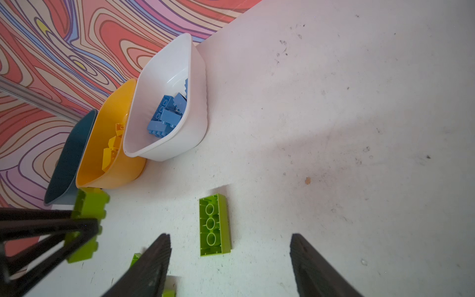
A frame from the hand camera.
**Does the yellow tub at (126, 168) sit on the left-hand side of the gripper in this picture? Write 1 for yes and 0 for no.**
1

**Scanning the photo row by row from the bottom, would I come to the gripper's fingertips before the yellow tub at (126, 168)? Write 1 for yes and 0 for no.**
1.

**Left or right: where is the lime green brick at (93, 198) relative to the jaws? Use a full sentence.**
From the hand's current position, the lime green brick at (93, 198) is to the left.

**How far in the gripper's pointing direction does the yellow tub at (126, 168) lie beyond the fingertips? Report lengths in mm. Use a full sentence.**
The remaining forward travel before the fingers are even with the yellow tub at (126, 168) is 210 millimeters.

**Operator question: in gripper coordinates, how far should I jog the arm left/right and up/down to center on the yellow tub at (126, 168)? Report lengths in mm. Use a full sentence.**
The alignment correction needed for the yellow tub at (126, 168) in the end effector's frame is 192 millimeters to the left and 91 millimeters down.

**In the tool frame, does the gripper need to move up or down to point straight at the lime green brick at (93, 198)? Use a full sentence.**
For pointing at the lime green brick at (93, 198), the required vertical shift in gripper coordinates is down.

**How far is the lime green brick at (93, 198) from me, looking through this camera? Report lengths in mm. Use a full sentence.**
From the lens, the lime green brick at (93, 198) is about 181 millimeters away.

